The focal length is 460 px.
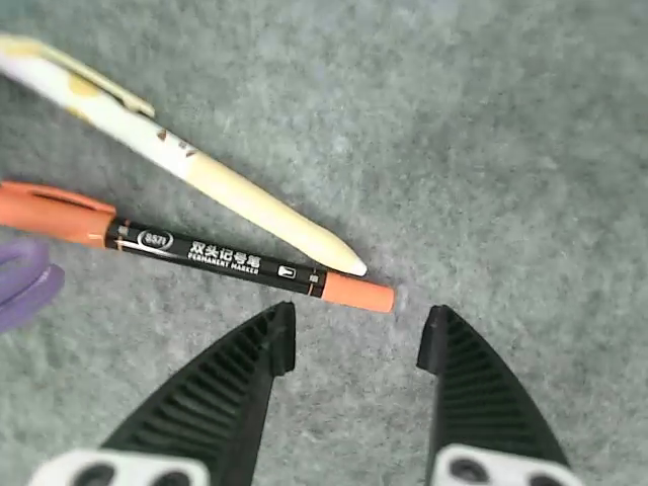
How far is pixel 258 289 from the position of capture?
0.568 ft

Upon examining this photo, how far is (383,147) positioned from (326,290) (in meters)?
0.053

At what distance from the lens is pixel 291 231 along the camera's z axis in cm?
15.5

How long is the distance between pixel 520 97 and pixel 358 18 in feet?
0.188

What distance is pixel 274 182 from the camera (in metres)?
0.159

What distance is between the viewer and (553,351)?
0.594ft

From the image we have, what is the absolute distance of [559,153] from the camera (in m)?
0.154

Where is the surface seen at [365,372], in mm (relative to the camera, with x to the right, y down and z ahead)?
(19, 54, 186)

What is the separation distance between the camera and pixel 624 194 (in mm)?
158

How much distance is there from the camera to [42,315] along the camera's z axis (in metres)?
0.179

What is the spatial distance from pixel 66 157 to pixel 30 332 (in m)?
0.074

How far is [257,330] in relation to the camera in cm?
12.0

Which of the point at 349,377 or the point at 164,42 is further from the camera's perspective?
the point at 349,377

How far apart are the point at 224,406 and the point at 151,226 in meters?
0.086

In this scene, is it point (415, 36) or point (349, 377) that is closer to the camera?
point (415, 36)

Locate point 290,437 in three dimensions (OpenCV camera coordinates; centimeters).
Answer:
(-1.2, 8.5, 19.8)
